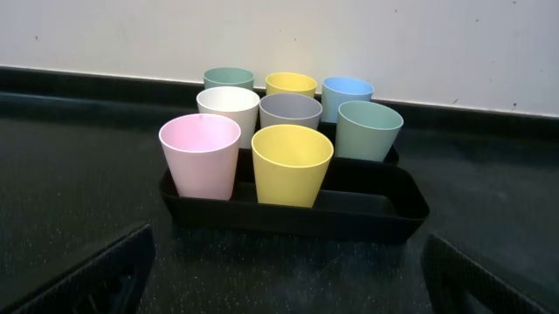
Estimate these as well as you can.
Input: After a quarter turn clockwise, is the pale pink cup near <198, 136> above or below the yellow cup near <292, 148>?
Output: Above.
Input: If this image had been mistakenly mirrored left-to-right, on which side of the pale pink cup near <198, 136> would the yellow cup near <292, 148> appear, left or right?
Output: Left.
